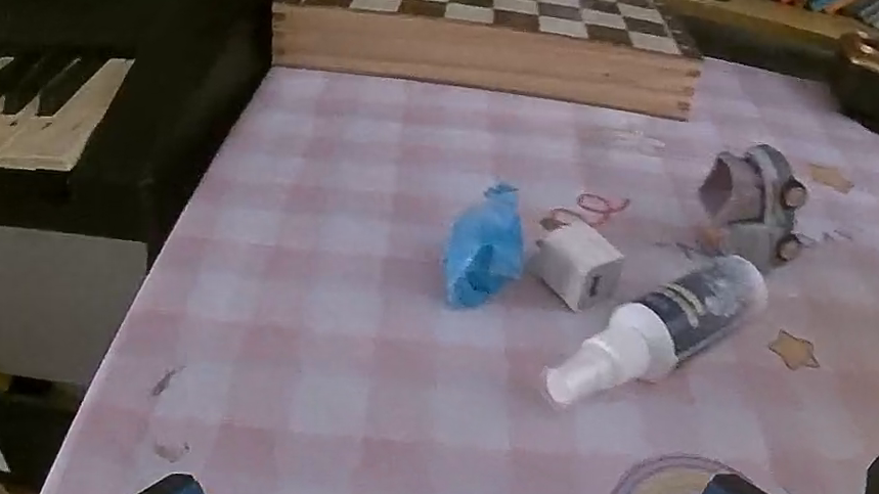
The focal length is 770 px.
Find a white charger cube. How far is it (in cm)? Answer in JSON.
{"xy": [577, 270], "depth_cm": 32.0}
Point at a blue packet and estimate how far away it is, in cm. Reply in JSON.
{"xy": [480, 255], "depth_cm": 31.1}
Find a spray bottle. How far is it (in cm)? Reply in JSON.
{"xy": [667, 321], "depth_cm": 28.5}
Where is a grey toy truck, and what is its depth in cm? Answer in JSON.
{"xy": [751, 209], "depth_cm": 34.3}
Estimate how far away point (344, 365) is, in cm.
29.2
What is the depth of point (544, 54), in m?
0.47
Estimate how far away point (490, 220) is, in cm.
32.0
